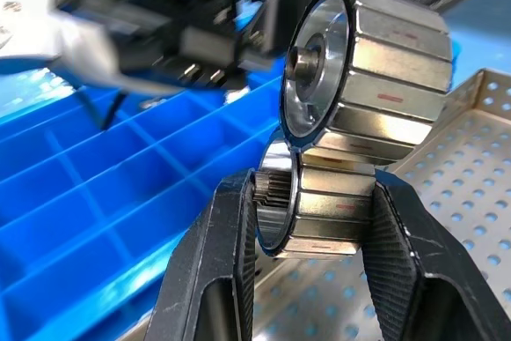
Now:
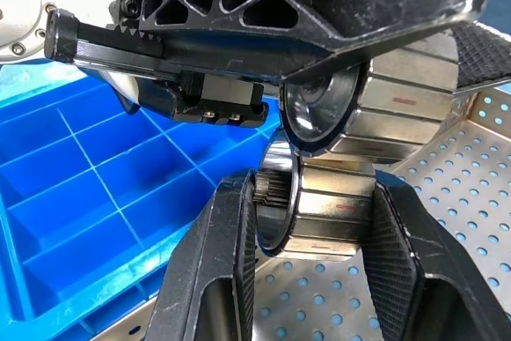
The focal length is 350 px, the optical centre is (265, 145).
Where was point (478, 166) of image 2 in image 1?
[489, 155]
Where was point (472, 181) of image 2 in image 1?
[486, 172]
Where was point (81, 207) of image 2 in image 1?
[69, 227]
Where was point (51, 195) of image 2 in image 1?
[36, 215]
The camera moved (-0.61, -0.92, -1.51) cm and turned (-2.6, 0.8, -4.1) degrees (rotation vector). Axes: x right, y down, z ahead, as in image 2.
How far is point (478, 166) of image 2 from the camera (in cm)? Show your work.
Same point in image 1: (489, 155)
Lens distortion: small
Corrected for the turn = (489, 155) rotated by (2.6, -0.8, 4.1) degrees = (481, 155)
Disparity in y = 155 − 166 = -11 px
Pixels from centre = 155 − 145 = 10 px
Depth = (focal length × move down − pixels from centre × move ahead) ÷ disparity = (350 × (-0.92) − 10 × (-1.51)) ÷ (-11) = (-322 − (-15.1)) ÷ (-11) = -306.9 ÷ (-11) = 27.9 cm
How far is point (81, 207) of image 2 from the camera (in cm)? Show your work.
Same point in image 1: (69, 227)
Lens distortion: small
Corrected for the turn = (69, 227) rotated by (2.6, -0.8, 4.1) degrees = (59, 197)
Disparity in x = 59 − 81 = -22 px
Pixels from centre = 59 − 265 = -206 px
Depth = (focal length × move right − pixels from centre × move ahead) ÷ disparity = (350 × (-0.61) − (-206) × (-1.51)) ÷ (-22) = (-213.5 − 311.06) ÷ (-22) = -524.56 ÷ (-22) = 23.8 cm
